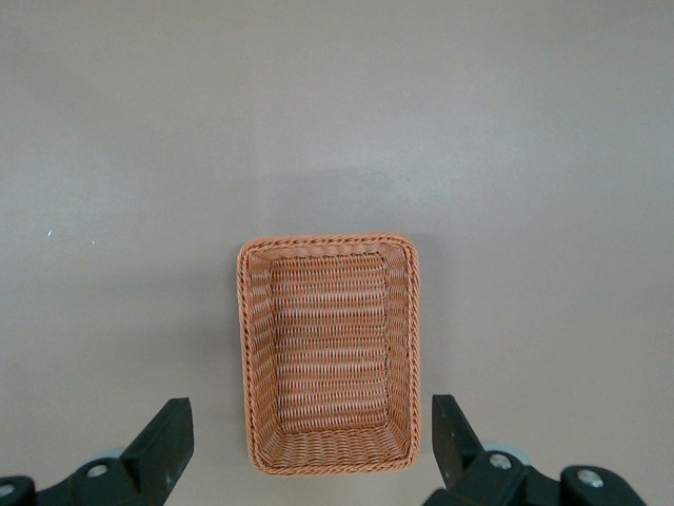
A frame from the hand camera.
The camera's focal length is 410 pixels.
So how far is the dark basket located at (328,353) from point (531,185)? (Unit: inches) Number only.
15.3

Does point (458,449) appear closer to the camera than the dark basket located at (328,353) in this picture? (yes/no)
yes

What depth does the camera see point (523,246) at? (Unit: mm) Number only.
601

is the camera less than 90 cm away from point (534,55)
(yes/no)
yes

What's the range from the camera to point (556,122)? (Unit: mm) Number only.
582

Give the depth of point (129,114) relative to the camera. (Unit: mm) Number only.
576

